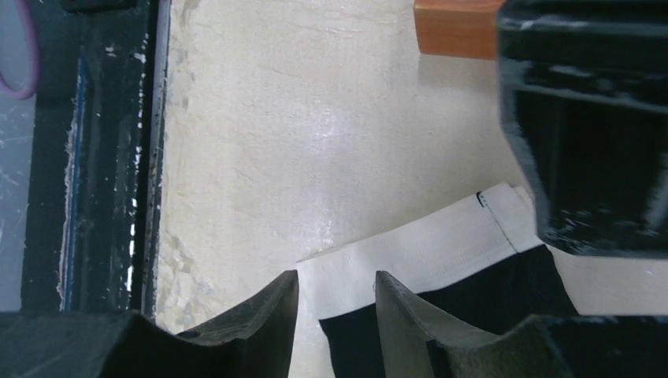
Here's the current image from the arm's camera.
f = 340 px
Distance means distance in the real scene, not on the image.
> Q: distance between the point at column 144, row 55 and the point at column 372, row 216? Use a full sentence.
Measured in 3D, the distance from the point at column 144, row 55 to the point at column 372, row 216 is 0.214 metres.
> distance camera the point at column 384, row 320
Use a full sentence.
The point at column 384, row 320 has a depth from the camera of 0.117 metres.
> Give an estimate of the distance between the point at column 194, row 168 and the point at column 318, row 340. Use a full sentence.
As the crow flies, the point at column 194, row 168 to the point at column 318, row 340 is 0.146 metres.
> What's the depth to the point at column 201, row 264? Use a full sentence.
Along the camera's viewing axis, the point at column 201, row 264 is 0.240 metres out.
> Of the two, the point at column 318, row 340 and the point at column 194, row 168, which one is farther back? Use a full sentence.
Depth comparison of the point at column 318, row 340 and the point at column 194, row 168: the farther is the point at column 194, row 168.
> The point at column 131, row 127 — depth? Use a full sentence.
From the viewpoint of this photo, the point at column 131, row 127 is 0.260 metres away.
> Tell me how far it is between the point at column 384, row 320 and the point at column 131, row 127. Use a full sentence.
The actual distance between the point at column 384, row 320 and the point at column 131, row 127 is close to 0.245 metres.
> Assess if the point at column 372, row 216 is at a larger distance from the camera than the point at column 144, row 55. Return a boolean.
false
